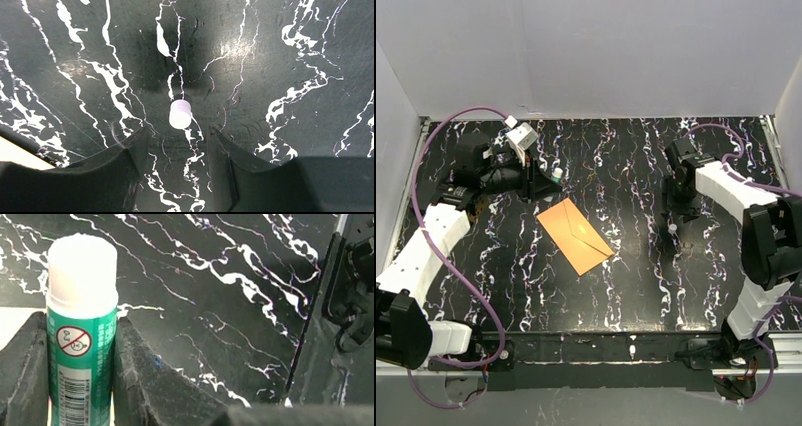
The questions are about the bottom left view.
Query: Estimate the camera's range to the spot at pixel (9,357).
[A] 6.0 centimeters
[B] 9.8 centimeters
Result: [B]
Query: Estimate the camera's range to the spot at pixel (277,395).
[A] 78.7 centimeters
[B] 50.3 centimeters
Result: [B]
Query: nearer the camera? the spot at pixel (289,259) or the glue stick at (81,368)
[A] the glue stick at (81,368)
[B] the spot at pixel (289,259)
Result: [A]
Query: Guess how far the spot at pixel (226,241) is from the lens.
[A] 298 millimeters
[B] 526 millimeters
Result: [B]
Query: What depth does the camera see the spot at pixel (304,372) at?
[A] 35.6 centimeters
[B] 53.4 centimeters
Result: [B]
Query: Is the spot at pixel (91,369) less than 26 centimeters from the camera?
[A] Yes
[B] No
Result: [A]
